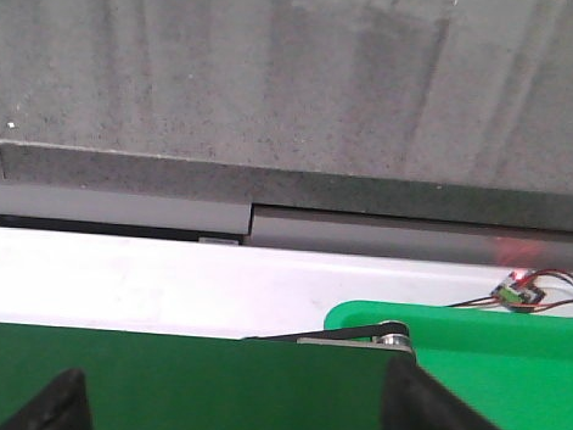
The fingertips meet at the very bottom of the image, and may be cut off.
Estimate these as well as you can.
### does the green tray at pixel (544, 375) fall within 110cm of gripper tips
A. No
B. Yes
B

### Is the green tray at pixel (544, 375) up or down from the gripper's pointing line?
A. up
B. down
B

